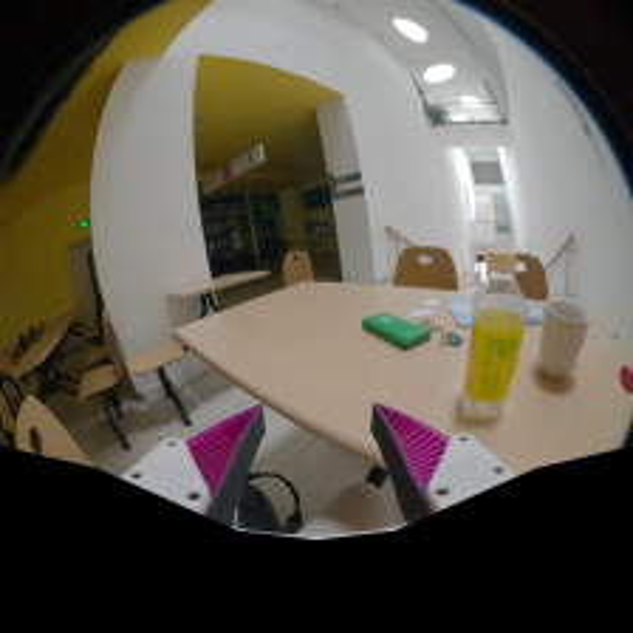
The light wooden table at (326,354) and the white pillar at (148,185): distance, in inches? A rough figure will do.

~71 inches

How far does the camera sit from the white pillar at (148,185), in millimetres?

~1277 millimetres

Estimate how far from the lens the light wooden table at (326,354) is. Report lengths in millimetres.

~421 millimetres

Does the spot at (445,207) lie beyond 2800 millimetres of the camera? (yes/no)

yes

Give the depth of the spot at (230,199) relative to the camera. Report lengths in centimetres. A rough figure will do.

~664 centimetres

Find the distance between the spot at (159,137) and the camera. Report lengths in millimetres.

~1190 millimetres

